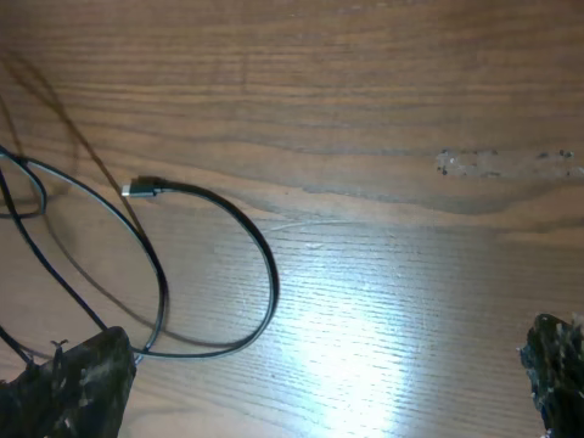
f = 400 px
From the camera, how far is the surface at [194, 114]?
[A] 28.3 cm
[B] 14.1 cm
A

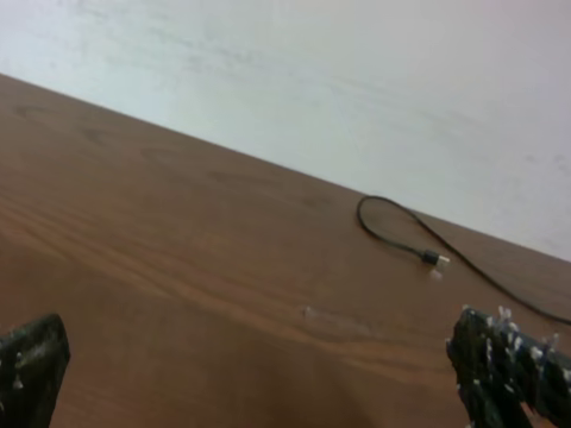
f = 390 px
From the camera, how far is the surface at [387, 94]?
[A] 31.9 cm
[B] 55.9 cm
B

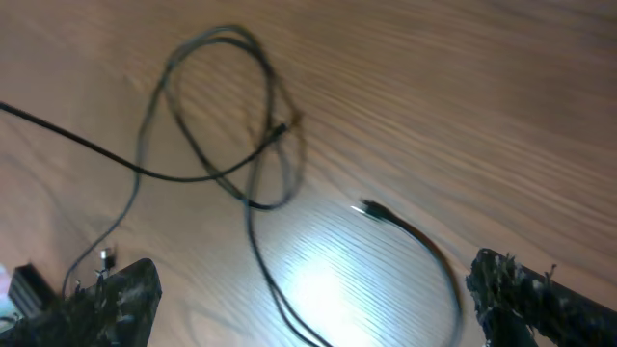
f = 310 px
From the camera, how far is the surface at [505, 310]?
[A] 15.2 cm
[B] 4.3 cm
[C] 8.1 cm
C

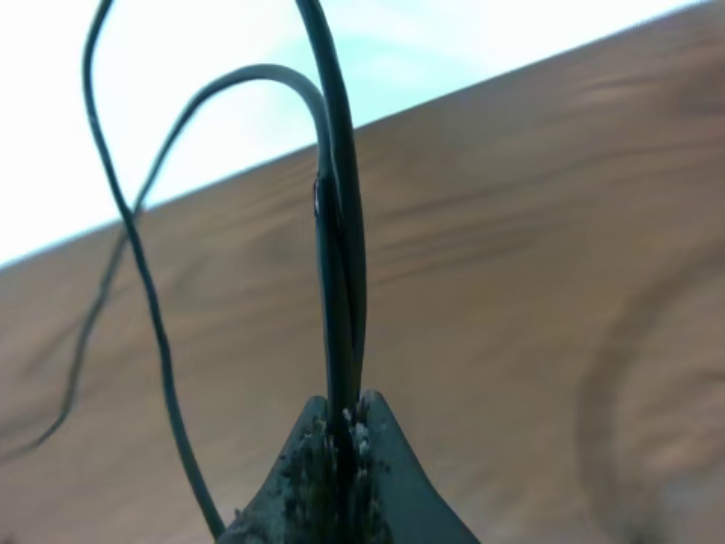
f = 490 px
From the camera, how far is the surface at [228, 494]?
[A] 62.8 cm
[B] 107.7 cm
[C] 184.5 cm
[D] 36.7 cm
D

